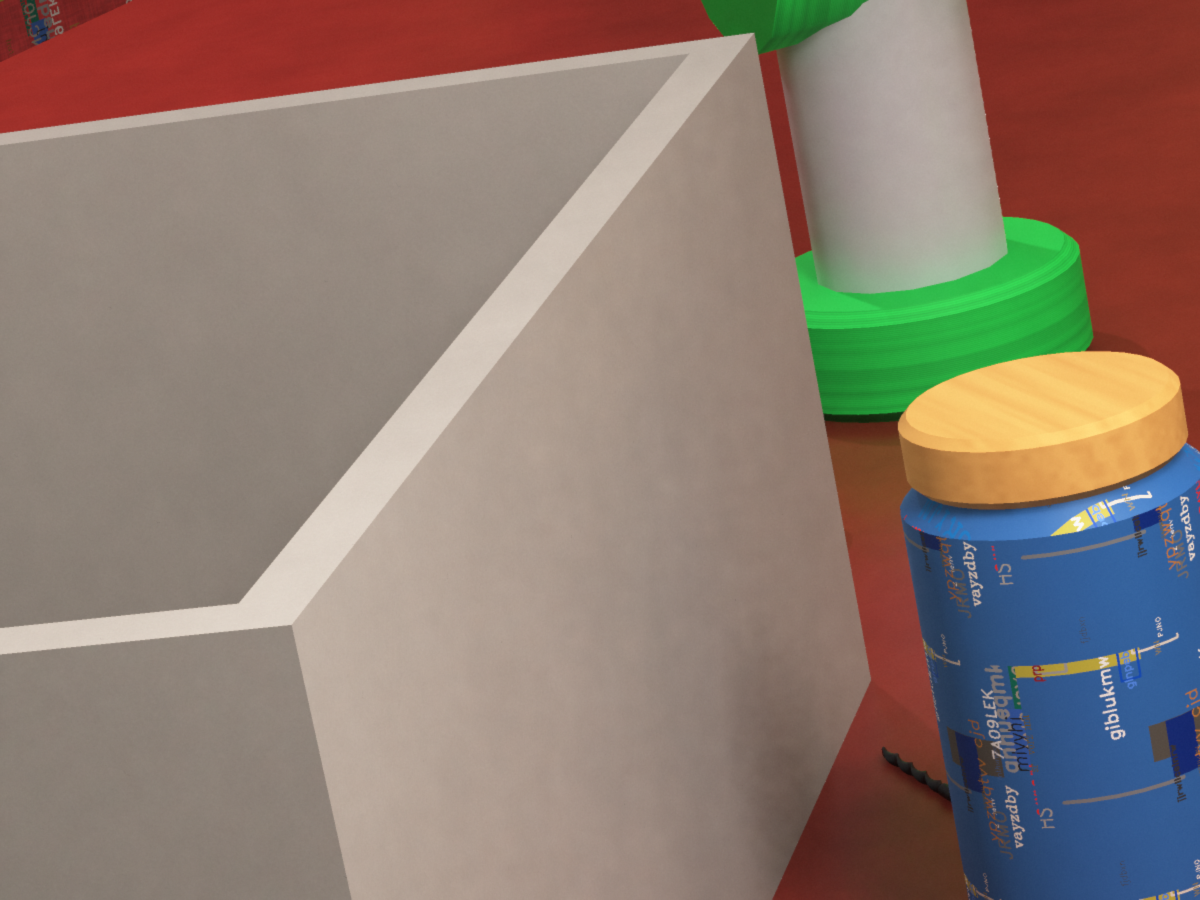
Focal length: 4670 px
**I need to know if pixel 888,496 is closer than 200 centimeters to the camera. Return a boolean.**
True

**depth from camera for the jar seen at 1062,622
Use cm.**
Depth: 94 centimeters.

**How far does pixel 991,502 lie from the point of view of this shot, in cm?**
94 centimeters, roughly.

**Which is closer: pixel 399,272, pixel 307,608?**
Pixel 307,608 is closer to the camera.

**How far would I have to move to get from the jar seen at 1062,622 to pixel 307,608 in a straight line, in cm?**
22 centimeters or so.

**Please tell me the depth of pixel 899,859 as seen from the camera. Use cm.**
Estimated at 107 centimeters.

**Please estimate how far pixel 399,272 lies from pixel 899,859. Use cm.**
Around 20 centimeters, point to point.

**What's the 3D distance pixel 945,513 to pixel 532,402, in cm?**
9 centimeters or so.

